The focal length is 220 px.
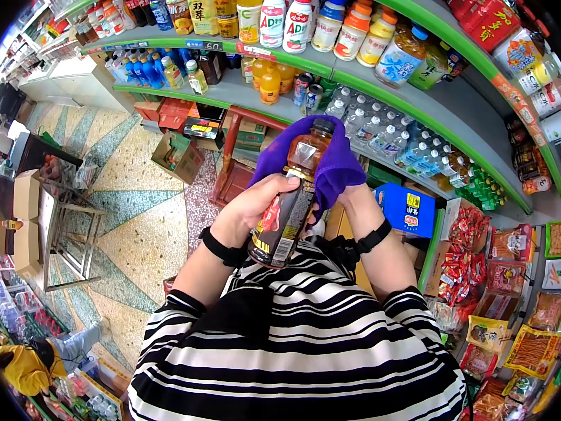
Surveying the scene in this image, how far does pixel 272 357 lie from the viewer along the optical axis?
0.186 metres

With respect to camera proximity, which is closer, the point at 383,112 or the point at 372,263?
the point at 372,263

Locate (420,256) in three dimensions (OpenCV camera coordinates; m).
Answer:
(0.837, 0.277, 1.074)

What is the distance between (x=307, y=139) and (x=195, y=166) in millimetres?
1133

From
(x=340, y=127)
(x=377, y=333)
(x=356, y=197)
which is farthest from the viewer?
(x=356, y=197)

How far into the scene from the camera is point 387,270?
329mm

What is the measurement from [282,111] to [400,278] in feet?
2.607

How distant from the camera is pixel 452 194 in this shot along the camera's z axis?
845 mm

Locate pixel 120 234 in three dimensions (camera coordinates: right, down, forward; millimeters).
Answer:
(-1127, 171, 1202)

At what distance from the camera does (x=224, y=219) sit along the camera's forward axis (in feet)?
1.059

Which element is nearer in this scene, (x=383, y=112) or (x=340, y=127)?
(x=340, y=127)

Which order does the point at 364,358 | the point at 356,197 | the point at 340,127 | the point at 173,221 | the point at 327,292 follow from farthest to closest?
the point at 173,221, the point at 356,197, the point at 327,292, the point at 340,127, the point at 364,358

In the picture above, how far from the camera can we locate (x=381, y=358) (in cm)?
17.0

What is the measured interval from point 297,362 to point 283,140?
0.283 m

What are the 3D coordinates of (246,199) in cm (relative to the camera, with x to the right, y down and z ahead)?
(-4.8, -1.5, 30.8)

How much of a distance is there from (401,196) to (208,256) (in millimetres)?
782

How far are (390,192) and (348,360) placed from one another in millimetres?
754

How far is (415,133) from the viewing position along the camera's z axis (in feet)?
2.386

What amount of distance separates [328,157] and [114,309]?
1.745 metres

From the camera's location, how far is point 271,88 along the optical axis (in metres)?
0.735

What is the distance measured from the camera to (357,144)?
85.2cm

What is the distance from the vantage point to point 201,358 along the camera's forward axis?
0.597 ft

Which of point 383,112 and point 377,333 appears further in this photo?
point 383,112
